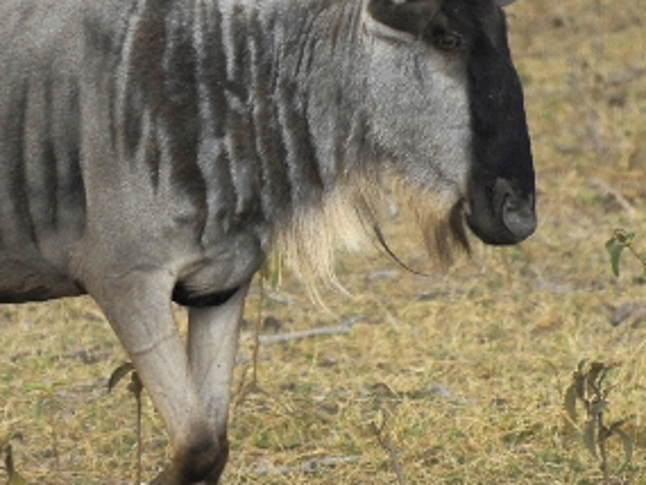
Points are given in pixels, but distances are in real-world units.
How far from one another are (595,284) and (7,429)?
3.05 meters

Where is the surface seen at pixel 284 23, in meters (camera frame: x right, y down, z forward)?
(-0.09, -0.52, 9.65)

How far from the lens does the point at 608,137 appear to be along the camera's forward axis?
1786 centimetres

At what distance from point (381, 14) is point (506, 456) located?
264 cm

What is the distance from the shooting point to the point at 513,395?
1256 cm

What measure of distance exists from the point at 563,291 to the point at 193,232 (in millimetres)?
5397

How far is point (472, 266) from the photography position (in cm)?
1515

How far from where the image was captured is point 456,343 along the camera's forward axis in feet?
44.4

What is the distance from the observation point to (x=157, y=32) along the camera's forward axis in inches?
375

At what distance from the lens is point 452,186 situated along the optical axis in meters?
9.46

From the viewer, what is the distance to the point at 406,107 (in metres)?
9.44

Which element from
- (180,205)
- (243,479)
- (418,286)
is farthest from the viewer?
(418,286)

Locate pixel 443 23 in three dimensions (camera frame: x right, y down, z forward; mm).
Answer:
(274, -498, 9327)

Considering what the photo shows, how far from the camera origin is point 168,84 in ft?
30.9

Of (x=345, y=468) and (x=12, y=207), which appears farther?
(x=345, y=468)

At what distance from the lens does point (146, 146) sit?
932 centimetres

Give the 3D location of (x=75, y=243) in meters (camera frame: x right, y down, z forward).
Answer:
(-0.58, 0.00, 9.55)

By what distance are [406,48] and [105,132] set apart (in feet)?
2.36

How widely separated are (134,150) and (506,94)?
0.86 meters

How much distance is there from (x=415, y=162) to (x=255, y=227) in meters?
0.40

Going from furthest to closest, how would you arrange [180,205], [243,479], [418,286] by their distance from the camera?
[418,286]
[243,479]
[180,205]

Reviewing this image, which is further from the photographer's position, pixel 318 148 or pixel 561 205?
pixel 561 205

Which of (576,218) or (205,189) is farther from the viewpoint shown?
(576,218)
